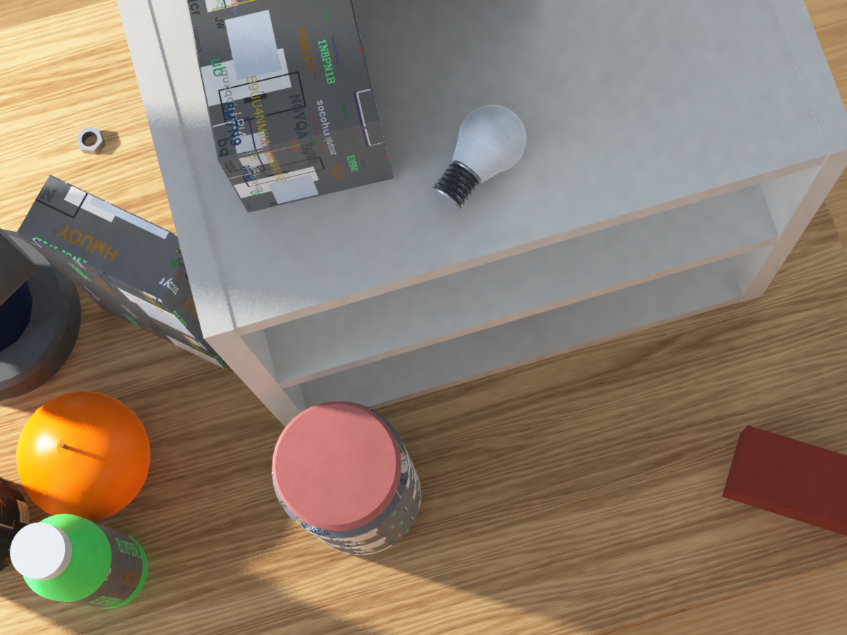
(1) Tell me how far into the scene the jar at column 346, row 478 sits, measured from the camera.
Solution: 80.5 cm.
(2) the camera and the nut at column 87, row 134 less than 60 cm apart?
Solution: No.
(3) The surface at column 326, row 487 is how far from the camera?
Solution: 80.4 cm.
(4) Work out how far the surface at column 286, row 37 is from the camera's viewpoint.
Solution: 64.1 cm.
